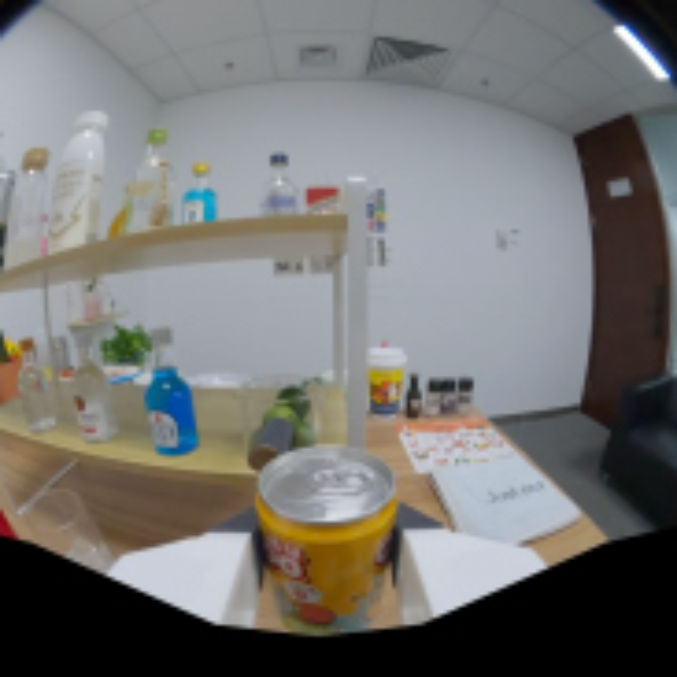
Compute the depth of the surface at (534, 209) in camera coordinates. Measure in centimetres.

From the lens, the surface at (534, 209) is about 197.4 cm away.

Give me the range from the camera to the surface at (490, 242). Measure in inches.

Measured from the camera, the surface at (490, 242) is 78.7 in away.

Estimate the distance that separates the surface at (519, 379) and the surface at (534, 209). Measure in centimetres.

The distance from the surface at (519, 379) to the surface at (534, 209) is 130.7 cm.

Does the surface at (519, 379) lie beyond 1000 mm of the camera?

yes

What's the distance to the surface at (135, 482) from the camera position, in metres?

The estimated depth of the surface at (135, 482) from the camera is 0.393 m.

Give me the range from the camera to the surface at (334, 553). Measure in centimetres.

From where the picture was taken, the surface at (334, 553) is about 8.0 cm away.

